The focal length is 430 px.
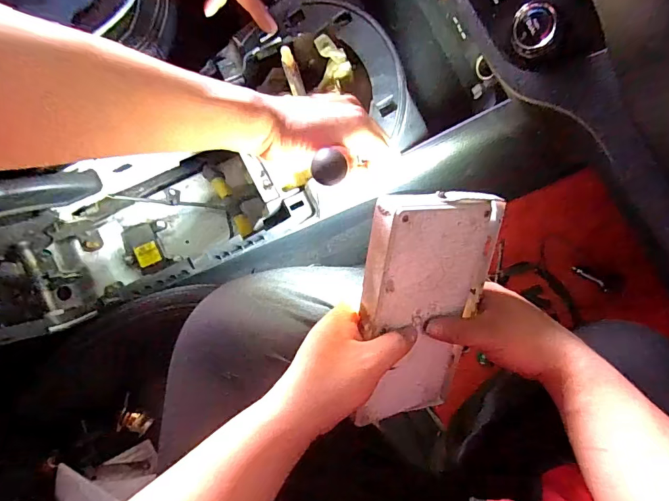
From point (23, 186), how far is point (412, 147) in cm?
45.1

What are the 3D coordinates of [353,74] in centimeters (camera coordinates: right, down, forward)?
(2.4, -21.1, 52.1)

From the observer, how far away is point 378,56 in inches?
17.96

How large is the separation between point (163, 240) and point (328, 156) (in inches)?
21.46

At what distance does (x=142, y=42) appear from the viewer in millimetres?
540

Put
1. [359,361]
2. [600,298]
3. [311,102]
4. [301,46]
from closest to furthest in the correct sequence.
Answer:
[359,361]
[311,102]
[301,46]
[600,298]

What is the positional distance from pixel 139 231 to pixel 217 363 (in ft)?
1.579

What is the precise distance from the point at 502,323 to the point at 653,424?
0.444ft

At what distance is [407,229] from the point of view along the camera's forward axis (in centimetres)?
31.0

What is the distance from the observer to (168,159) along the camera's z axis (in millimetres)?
721

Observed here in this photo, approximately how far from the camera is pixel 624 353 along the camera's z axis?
41.1 centimetres

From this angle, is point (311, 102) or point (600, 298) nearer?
point (311, 102)

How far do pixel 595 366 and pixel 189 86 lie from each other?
0.372 meters

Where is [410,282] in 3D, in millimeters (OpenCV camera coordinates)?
(61, 26, 334)

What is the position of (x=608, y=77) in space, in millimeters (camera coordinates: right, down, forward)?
(201, -126, 305)

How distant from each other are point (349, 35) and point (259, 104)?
0.690ft

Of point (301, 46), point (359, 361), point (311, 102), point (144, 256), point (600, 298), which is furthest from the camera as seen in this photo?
point (600, 298)

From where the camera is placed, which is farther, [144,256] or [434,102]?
[144,256]

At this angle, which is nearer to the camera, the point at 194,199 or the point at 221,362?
the point at 221,362

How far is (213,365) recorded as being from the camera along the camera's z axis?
1.199 ft

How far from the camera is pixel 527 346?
34.4 cm

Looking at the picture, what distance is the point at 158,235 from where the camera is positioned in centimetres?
74.7

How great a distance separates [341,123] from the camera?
335mm
